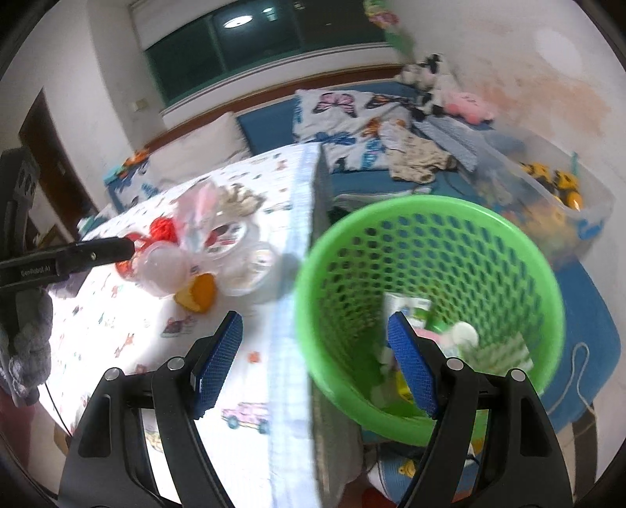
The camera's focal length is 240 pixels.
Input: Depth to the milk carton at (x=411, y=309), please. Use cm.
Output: Maybe 33.5 centimeters.
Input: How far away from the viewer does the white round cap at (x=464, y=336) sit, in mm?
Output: Close to 289 millimeters.
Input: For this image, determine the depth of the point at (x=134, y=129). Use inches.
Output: 50.2 inches.
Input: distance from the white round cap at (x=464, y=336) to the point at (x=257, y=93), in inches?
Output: Best guess: 64.3 inches.
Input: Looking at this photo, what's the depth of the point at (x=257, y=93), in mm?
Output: Its depth is about 1284 millimeters.
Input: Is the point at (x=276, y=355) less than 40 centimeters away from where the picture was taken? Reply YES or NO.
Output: YES
